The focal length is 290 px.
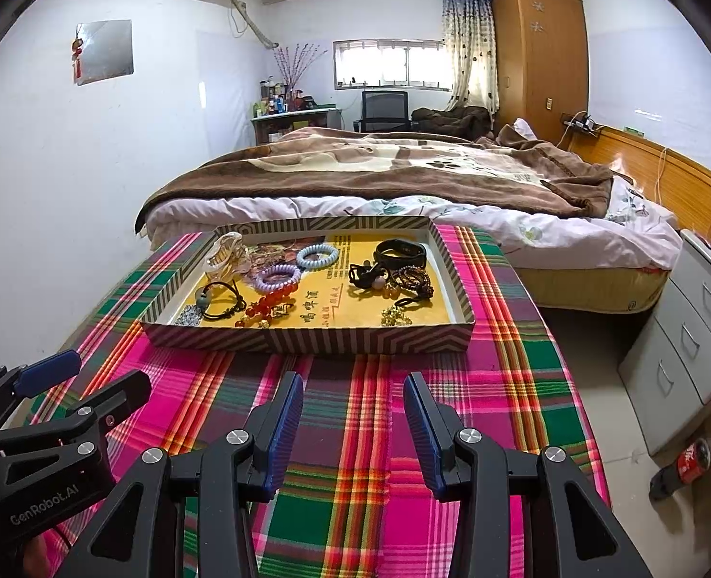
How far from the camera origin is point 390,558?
0.115m

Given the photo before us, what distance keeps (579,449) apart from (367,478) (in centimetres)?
16.7

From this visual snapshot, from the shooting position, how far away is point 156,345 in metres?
0.261

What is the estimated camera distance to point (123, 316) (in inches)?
11.98

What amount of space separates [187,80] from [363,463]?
2.239 metres

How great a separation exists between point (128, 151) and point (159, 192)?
76.5 centimetres

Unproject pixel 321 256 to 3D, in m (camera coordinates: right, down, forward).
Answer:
(-0.045, -0.043, 0.383)

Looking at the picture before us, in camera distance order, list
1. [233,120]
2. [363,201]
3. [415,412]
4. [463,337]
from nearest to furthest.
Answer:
[415,412] < [463,337] < [363,201] < [233,120]

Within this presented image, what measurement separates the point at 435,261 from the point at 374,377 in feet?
0.635

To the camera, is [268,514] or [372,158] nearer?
[268,514]

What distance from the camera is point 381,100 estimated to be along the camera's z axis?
2.324 meters

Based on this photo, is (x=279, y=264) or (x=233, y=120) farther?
(x=233, y=120)

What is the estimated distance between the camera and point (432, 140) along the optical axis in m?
1.737

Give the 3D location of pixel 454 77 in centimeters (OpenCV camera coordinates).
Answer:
(90.1, -194.6, 207.0)

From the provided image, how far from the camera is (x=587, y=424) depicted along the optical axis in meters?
0.167

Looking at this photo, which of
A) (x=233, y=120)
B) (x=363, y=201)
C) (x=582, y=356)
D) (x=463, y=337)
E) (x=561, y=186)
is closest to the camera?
(x=463, y=337)

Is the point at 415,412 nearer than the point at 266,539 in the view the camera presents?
Yes

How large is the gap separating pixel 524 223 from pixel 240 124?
237.2 cm

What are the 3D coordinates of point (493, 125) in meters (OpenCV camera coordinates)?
(1.267, -1.520, 2.188)

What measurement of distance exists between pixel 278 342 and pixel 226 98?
7.976ft

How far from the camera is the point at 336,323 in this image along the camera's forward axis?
0.279 metres

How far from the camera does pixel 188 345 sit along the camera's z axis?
252mm

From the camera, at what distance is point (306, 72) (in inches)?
90.56
